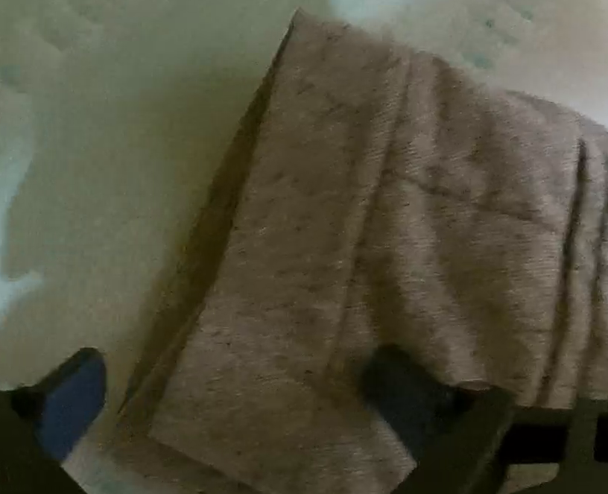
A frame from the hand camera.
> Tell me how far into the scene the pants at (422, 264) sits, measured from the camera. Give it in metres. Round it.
0.16 m from the camera.
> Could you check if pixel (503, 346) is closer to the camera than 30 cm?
yep
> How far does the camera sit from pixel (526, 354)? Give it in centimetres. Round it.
Roughly 15 cm from the viewpoint.
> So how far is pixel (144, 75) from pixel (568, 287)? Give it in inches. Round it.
I get 7 in.
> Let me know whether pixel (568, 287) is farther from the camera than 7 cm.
yep
